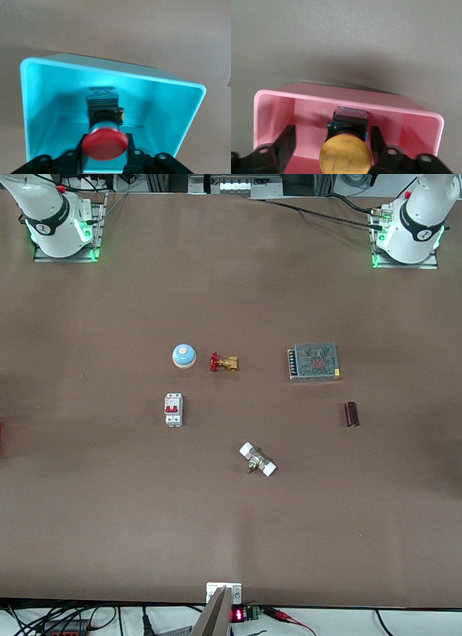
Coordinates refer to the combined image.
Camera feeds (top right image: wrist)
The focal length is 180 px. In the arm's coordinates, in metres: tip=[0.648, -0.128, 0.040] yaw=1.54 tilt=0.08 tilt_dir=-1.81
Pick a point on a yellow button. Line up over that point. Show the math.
Yellow button: at (345, 156)
Going straight down, the gripper lands at: (334, 133)
Gap right in the picture ≈ 0.014 m
Gap up in the picture ≈ 0.003 m
Picture right, in the arm's axes = (cos(yaw), sin(yaw)) = (cos(1.54), sin(1.54)) = (0.031, 1.000)
Picture up, in the arm's axes = (-sin(yaw), cos(yaw)) = (-1.000, 0.031)
Move = gap right × picture right + gap up × picture up = 0.014 × (0.031, 1.000) + 0.003 × (-1.000, 0.031) = (-0.003, 0.014) m
Goal = tip + move = (0.648, -0.128) + (-0.003, 0.014) = (0.645, -0.114) m
Length of the move = √((-0.003)² + 0.014²) = 0.014 m
Lined up before the move (within 0.02 m)? 0.014 < 0.02, so yes
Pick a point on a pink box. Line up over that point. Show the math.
Pink box: at (272, 109)
Going straight down, the gripper lands at: (334, 133)
Gap right in the picture ≈ -0.054 m
Gap up in the picture ≈ 0.025 m
Picture right, in the arm's axes = (cos(yaw), sin(yaw)) = (cos(1.54), sin(1.54)) = (0.031, 1.000)
Picture up, in the arm's axes = (-sin(yaw), cos(yaw)) = (-1.000, 0.031)
Move = gap right × picture right + gap up × picture up = -0.054 × (0.031, 1.000) + 0.025 × (-1.000, 0.031) = (-0.027, -0.053) m
Goal = tip + move = (0.648, -0.128) + (-0.027, -0.053) = (0.621, -0.181) m
Length of the move = √((-0.027)² + (-0.053)²) = 0.059 m
Lined up before the move (within 0.02 m)? 0.059 ≥ 0.02, so no
